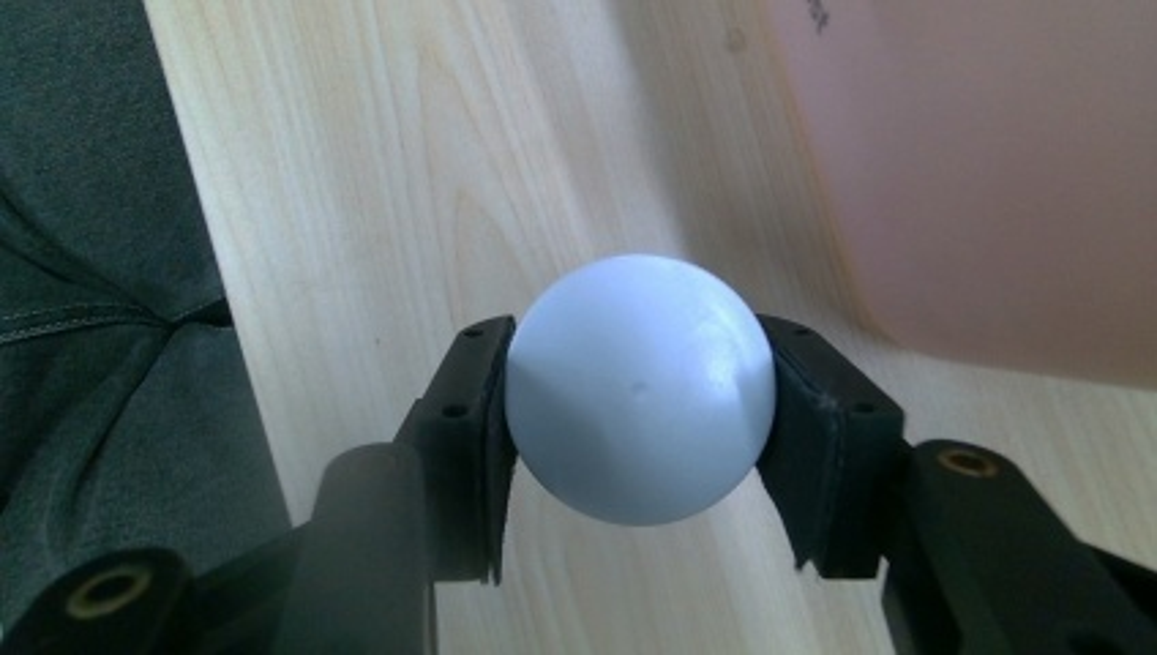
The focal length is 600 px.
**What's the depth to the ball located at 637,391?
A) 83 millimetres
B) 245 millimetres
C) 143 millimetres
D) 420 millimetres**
A

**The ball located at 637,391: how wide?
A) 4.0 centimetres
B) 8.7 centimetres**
A

